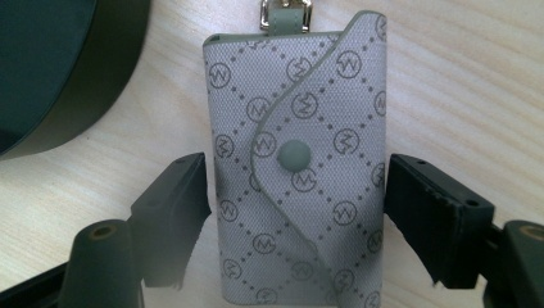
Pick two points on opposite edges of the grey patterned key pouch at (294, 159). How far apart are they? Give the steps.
Real size ≈ 5.9 cm
Opposite edges: (214, 159), (382, 159)
Size in pixels = 382 − 214 = 168 px
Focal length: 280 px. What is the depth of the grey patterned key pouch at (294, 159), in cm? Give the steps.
Depth = focal length × real size ÷ size in pixels = 280 × 5.9 ÷ 168 = 9.8 cm
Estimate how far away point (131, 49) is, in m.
0.11
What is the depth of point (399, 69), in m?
0.11
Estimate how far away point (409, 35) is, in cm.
10.8
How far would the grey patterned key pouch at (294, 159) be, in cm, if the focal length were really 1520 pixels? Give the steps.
Depth = focal length × real size ÷ size in pixels = 1520 × 5.9 ÷ 168 = 53.4 cm
